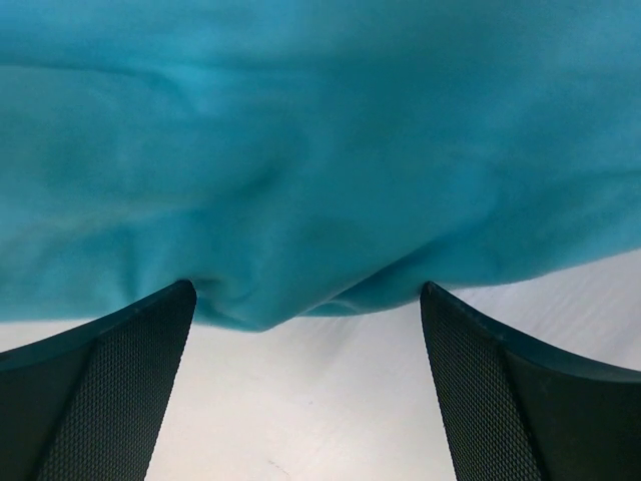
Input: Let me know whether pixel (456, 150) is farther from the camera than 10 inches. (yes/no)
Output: No.
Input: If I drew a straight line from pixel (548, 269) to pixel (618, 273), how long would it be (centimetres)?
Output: 3.4 centimetres.
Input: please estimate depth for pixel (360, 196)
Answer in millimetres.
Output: 149 millimetres.
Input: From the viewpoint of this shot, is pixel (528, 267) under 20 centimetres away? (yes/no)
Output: Yes.
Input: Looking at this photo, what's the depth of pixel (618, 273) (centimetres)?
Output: 16.6 centimetres.
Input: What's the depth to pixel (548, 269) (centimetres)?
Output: 16.0 centimetres.
